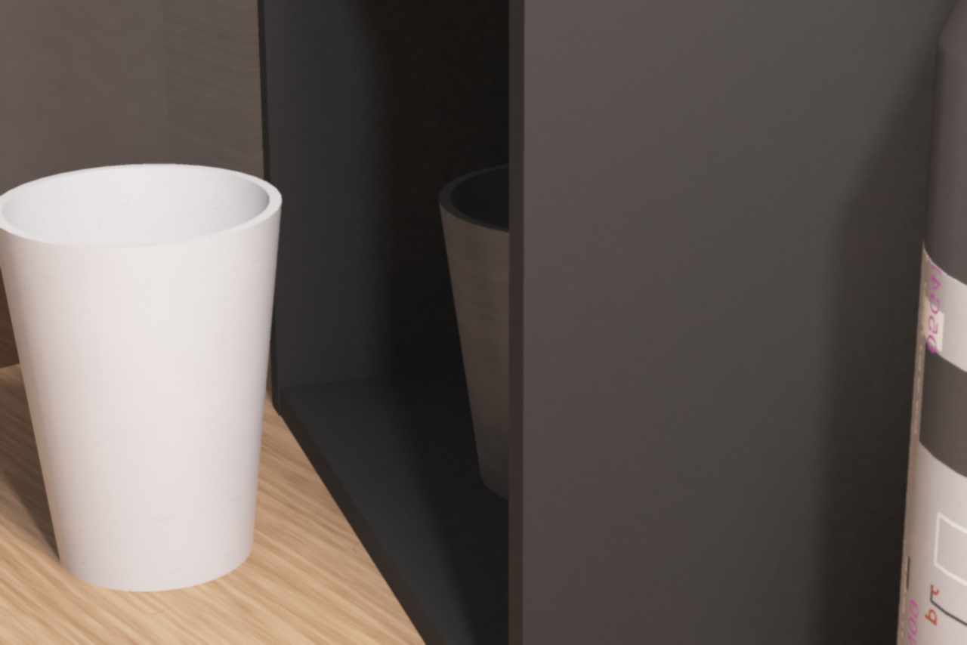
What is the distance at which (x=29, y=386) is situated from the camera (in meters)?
0.590

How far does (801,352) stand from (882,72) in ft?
0.203

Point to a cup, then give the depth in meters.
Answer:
(145, 362), 0.570 meters

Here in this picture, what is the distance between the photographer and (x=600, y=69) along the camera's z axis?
45.2 centimetres

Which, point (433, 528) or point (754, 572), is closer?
point (754, 572)

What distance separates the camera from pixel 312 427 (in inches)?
26.78

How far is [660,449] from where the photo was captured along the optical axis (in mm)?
484

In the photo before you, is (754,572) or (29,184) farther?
(29,184)

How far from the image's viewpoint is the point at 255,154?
3769mm

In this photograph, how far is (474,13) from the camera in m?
0.691

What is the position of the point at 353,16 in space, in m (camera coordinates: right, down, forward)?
(-0.039, -0.091, 0.680)

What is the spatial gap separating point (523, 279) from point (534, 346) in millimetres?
15

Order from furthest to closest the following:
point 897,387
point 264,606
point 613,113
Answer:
point 264,606 > point 897,387 > point 613,113

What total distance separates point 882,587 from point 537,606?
0.083 metres

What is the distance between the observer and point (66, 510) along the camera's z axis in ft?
1.962

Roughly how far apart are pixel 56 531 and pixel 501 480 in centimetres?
12.1

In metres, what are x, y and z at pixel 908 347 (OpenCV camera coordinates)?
(0.092, 0.005, 0.495)

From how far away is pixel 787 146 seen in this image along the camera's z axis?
470mm
